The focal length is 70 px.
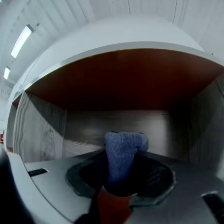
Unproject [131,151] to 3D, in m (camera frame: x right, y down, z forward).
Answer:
(0.020, 0.043, 0.072)

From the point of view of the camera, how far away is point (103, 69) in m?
0.065

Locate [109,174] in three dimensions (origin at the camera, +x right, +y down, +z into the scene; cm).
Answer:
(-0.5, 7.8, 7.7)

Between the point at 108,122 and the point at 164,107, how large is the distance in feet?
0.422

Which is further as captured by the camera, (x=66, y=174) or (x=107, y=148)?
(x=107, y=148)

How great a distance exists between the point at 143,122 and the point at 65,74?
0.158 m

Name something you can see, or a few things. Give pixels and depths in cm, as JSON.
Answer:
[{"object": "cloth", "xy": [122, 152], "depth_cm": 7.1}]

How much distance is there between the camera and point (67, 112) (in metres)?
0.225

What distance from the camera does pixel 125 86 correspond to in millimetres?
88

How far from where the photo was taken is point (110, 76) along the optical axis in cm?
7.3

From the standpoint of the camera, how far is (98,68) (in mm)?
64

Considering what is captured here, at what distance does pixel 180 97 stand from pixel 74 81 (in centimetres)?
15.3

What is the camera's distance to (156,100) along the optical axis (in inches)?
4.22

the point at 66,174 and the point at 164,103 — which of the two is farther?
the point at 164,103

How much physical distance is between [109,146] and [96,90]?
75 mm

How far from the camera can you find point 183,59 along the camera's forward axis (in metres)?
0.035

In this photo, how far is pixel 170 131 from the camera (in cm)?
12.5

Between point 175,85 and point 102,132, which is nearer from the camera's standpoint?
point 175,85
